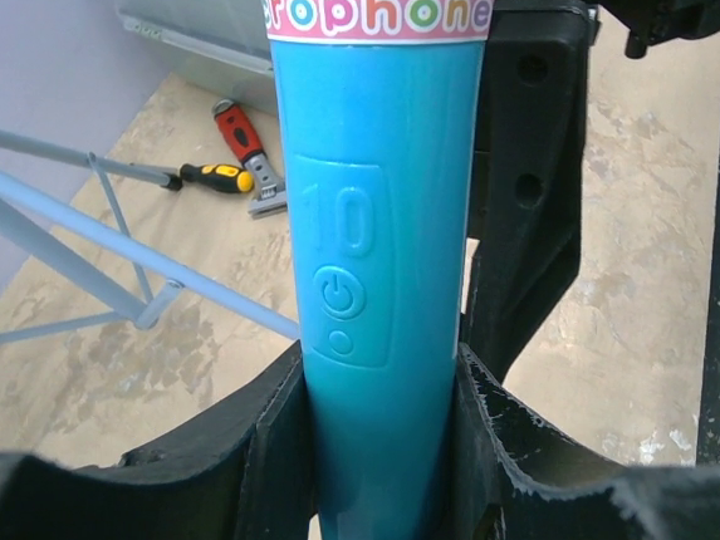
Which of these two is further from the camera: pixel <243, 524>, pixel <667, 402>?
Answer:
pixel <667, 402>
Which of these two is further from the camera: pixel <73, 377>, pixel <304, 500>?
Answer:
pixel <73, 377>
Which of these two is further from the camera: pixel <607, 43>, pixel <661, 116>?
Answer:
pixel <607, 43>
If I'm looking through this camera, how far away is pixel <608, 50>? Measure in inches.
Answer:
21.1 in
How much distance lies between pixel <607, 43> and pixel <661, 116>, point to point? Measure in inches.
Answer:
4.8 in
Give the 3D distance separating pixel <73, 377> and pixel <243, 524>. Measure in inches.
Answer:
21.1 in
